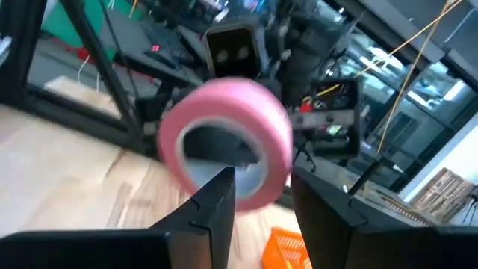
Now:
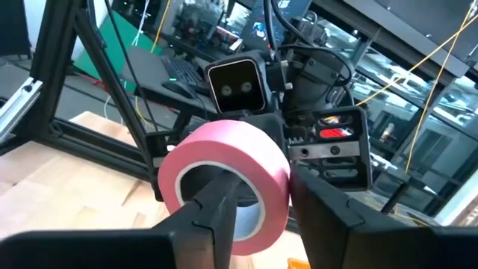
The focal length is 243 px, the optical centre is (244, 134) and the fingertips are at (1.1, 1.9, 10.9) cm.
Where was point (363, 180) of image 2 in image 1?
[352, 148]
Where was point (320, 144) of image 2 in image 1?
[315, 112]
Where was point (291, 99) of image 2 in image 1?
[285, 70]
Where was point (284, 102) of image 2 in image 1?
[280, 72]
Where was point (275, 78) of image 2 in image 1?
[272, 46]
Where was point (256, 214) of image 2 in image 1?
[258, 173]
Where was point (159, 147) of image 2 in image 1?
[148, 113]
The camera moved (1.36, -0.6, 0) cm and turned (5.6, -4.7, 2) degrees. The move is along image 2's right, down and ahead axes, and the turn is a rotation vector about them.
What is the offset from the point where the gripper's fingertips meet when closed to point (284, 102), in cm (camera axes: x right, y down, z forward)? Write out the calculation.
Same point in image 1: (280, 72)
Lens distortion: small
Corrected for the turn = (280, 72) rotated by (-5.6, 4.7, -2) degrees = (298, 94)
Parallax in x = 298 - 284 = 14 px
Pixels from centre = 298 - 244 = 54 px
Depth = (focal length × move right - pixels from centre × move ahead) / parallax = (243 × 1.36 - 54 × 0) / 14 = (330.48 - 0) / 14 = 330.48 / 14 = 23.6 cm
Right of the camera = (x - centre x) × depth / focal length = (284 - 244) × 23.6 / 243 = 3.9 cm
Down from the camera = (y - centre y) × depth / focal length = (102 - 134) × 23.6 / 243 = -3.1 cm
From the fingertips = (right, down, depth) - fingertips = (3.9, -3.1, 23.6) - (1.1, 1.9, 10.9) = (2.8, -5.0, 12.7) cm
Between the fingers? no
